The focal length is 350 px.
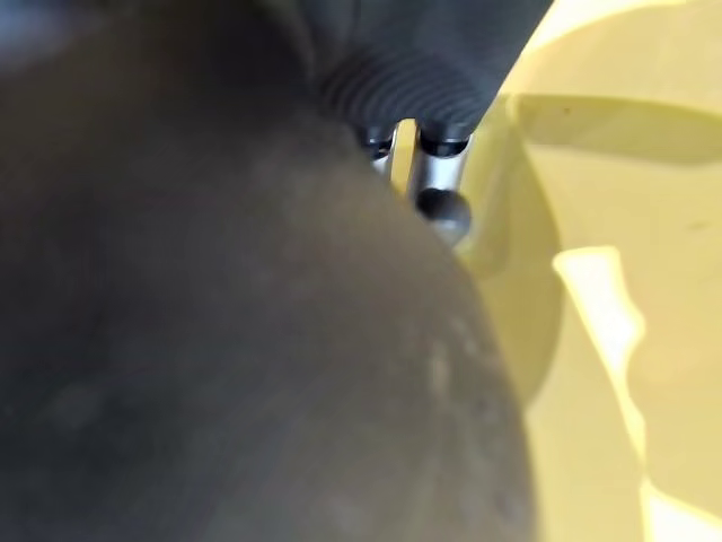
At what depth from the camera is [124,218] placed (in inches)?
1.95

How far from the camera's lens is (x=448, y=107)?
0.07 metres

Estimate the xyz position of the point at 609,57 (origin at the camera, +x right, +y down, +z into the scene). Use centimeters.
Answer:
(9.0, -7.9, 12.0)

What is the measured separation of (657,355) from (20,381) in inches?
5.49

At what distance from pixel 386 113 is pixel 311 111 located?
0.02 metres

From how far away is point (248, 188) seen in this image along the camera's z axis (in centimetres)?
5.7

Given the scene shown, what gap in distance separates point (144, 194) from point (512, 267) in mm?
110

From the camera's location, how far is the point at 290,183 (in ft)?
0.19

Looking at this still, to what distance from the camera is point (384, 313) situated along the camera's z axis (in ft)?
0.20

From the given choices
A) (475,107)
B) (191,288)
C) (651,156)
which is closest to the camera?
(191,288)

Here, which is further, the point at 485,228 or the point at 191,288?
the point at 485,228

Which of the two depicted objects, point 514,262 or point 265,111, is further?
point 514,262

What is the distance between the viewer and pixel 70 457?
3.7 centimetres

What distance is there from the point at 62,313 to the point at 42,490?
0.02 metres

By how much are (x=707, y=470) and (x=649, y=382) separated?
0.02m

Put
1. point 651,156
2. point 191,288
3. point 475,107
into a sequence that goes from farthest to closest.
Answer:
point 651,156 → point 475,107 → point 191,288

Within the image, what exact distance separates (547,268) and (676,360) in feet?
0.14

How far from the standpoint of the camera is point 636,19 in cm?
11.7

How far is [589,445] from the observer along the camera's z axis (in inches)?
3.93

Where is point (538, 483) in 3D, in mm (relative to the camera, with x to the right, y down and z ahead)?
(57, 57, 105)

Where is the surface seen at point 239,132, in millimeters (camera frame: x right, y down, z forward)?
(-17, -25, 57)

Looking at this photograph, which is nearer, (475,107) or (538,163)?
(475,107)

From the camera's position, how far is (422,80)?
0.214 feet
